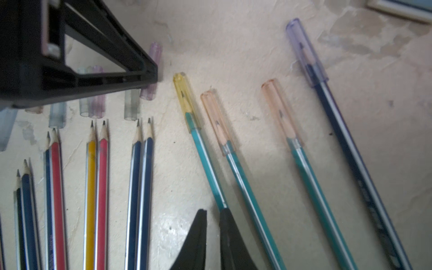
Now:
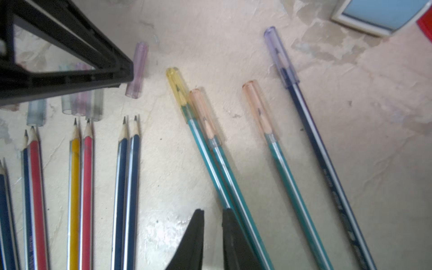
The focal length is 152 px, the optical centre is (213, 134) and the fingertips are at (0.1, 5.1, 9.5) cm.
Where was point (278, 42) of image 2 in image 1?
[302, 35]
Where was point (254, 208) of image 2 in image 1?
[274, 221]
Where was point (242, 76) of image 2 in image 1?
[261, 74]
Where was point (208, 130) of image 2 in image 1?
[221, 135]
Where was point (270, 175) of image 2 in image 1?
[293, 184]
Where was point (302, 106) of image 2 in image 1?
[332, 106]
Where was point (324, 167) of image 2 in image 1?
[359, 178]
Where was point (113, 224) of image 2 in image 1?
[127, 228]
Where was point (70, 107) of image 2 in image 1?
[87, 110]
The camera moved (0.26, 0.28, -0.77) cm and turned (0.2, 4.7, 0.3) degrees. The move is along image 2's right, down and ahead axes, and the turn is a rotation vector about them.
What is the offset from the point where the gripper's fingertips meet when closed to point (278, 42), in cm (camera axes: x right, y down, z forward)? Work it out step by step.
Match in image 1: (302, 35)
Lens distortion: small
Corrected for the turn = (302, 35) rotated by (-0.2, -4.7, -0.3) degrees = (285, 40)
Disparity in x = 285 - 278 = 7 px, too small to triangulate
Estimated depth: about 12.0 cm
Right of the camera: about 5.1 cm
Down from the camera: about -6.8 cm
From the fingertips = (right, down, depth) - fingertips = (5.1, -6.8, 12.0) - (0.1, 5.1, 9.5) = (5.0, -11.9, 2.5) cm
Between the fingers? no
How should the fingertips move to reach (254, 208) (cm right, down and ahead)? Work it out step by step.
Match in image 1: (274, 221)
Lens distortion: small, but non-square pixels can throw off triangulation
Estimated depth: about 11.1 cm
Right of the camera: about 3.0 cm
Down from the camera: about 5.1 cm
From the fingertips = (right, down, depth) - fingertips = (3.0, 5.1, 11.1) - (0.1, 5.1, 9.5) = (2.9, 0.0, 1.6) cm
Between the fingers? maybe
